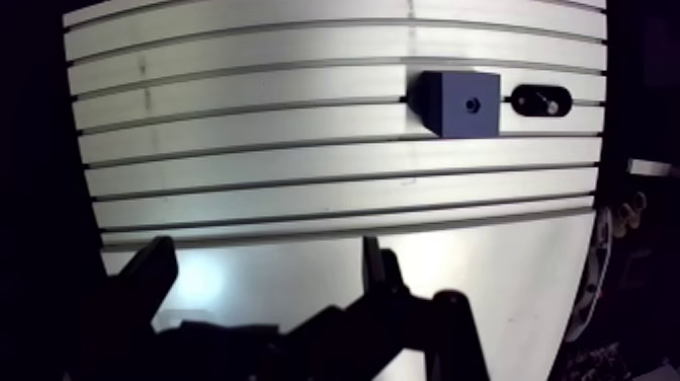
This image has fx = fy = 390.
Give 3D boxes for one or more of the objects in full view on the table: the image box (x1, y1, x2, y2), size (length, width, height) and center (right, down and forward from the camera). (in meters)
- dark blue cube block: [408, 71, 501, 138]; [0.096, 0.075, 0.071]; [0.137, -0.108, 0.450] m
- black oval clamp: [511, 84, 573, 118]; [0.094, 0.042, 0.050]; [0.283, -0.123, 0.469] m

